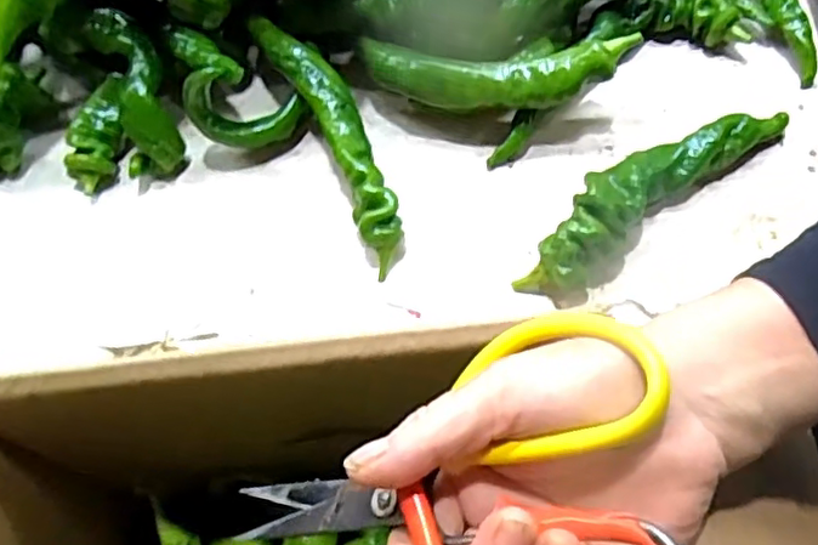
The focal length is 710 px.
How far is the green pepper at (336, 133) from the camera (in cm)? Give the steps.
Opposite edges: (262, 17), (394, 264)
Actual size ≈ 19.7 cm
Apparent size = √((394 - 262)² + (264 - 17)²) = 280 px
Depth = focal length · actual size / apparent size = 710 · 19.7 / 280 = 50.0 cm
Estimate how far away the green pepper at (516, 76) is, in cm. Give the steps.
Opposite edges: (359, 46), (641, 42)
Actual size ≈ 19.9 cm
Apparent size = √((641 - 359)² + (46 - 42)²) = 282 px
Depth = focal length · actual size / apparent size = 710 · 19.9 / 282 = 50.1 cm
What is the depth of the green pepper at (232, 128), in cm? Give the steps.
Opposite edges: (182, 87), (303, 124)
Actual size ≈ 8.9 cm
Apparent size = √((303 - 182)² + (124 - 87)²) = 127 px
Depth = focal length · actual size / apparent size = 710 · 8.9 / 127 = 49.8 cm
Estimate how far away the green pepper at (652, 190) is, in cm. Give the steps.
Opposite edges: (513, 289), (744, 113)
Actual size ≈ 19.5 cm
Apparent size = √((744 - 513)² + (289 - 113)²) = 290 px
Depth = focal length · actual size / apparent size = 710 · 19.5 / 290 = 47.7 cm
